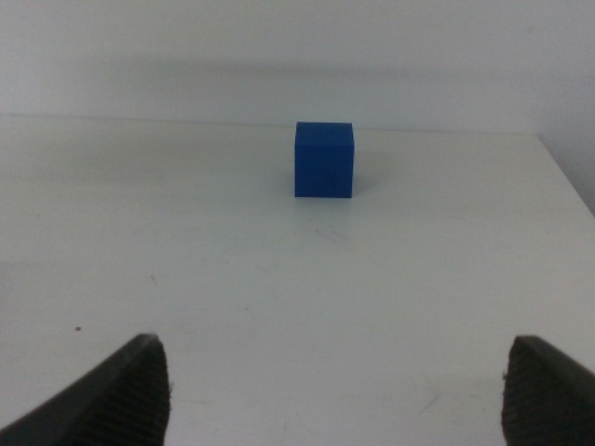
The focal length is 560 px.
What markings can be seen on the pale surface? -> Small dark specks and faint scuffs
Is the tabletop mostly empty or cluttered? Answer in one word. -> Empty
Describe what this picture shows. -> A blue block sits near the back of a white tabletop, with two dark gripper fingers showing at the bottom corners.
How far is the blue cube at (325,160) from my fingertips? No need to be exact. -> 365 mm
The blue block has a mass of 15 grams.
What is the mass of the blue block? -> The blue block has a mass of 15 grams.
